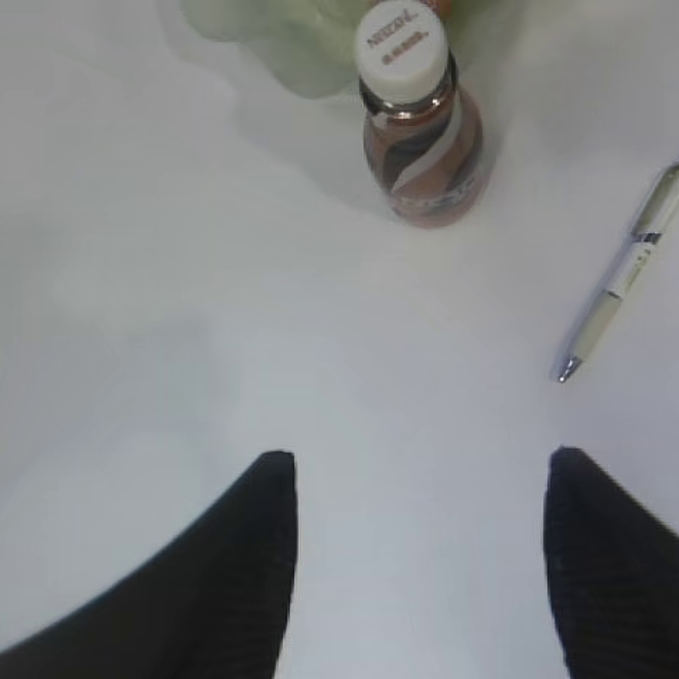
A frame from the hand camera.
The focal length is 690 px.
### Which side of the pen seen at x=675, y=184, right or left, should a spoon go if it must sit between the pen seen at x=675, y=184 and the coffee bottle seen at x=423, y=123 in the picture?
left

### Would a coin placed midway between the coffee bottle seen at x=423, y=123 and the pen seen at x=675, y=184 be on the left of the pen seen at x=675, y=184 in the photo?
yes

